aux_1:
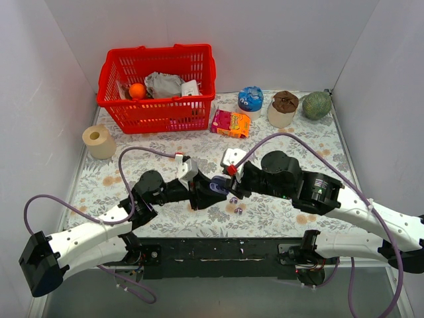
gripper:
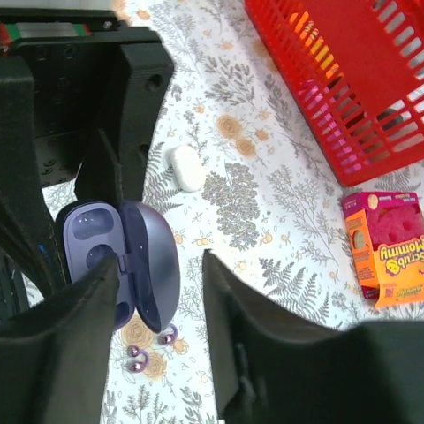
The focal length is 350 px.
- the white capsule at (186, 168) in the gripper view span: 6.6 centimetres.
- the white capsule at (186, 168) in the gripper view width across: 3.8 centimetres.
